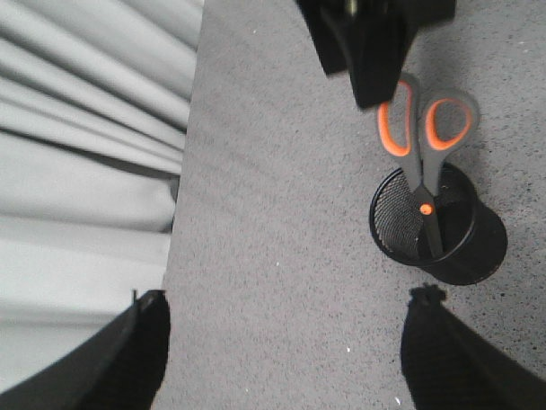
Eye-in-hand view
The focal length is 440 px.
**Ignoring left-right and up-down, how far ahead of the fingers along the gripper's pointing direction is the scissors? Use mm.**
242

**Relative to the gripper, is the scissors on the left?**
no

